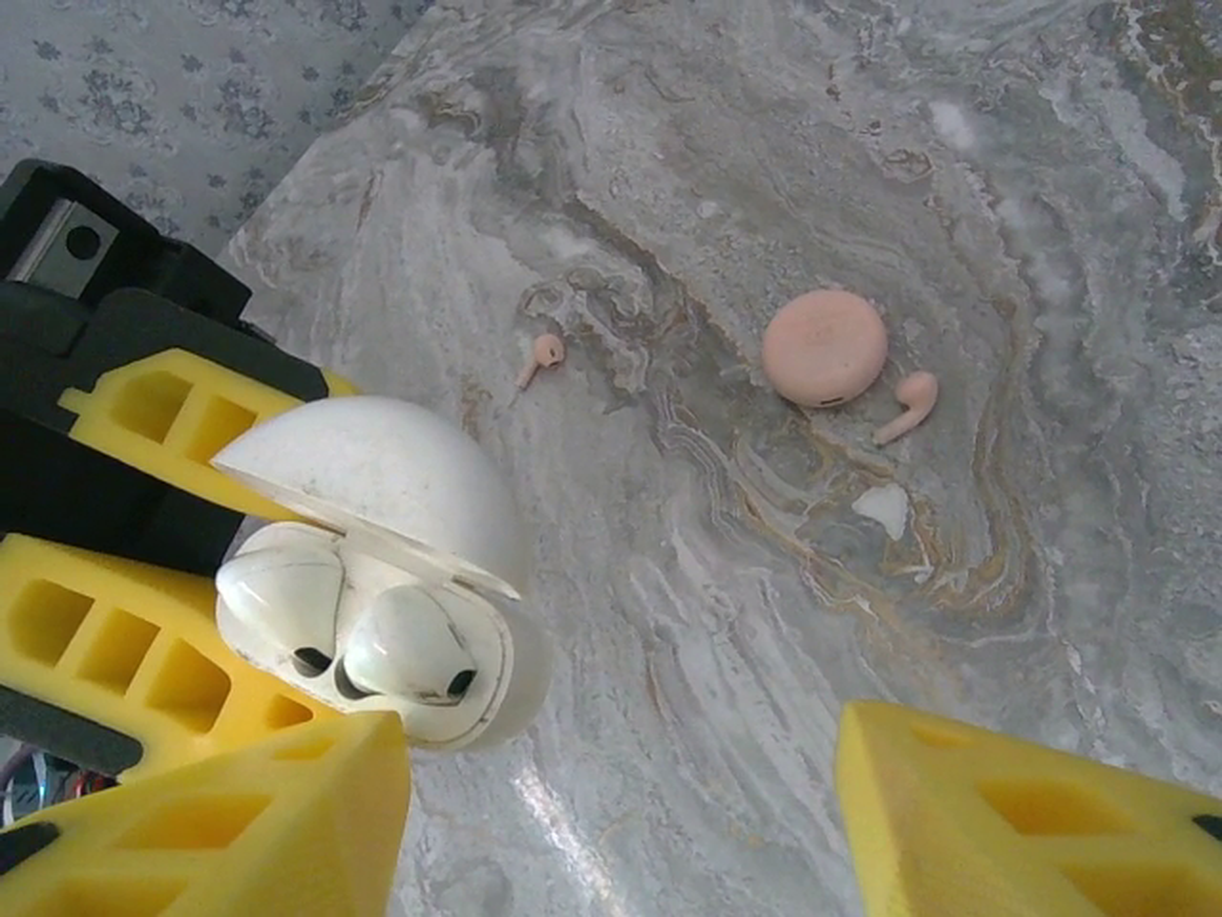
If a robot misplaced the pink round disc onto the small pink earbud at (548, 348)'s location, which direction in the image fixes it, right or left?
right
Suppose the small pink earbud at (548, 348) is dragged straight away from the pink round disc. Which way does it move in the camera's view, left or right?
left
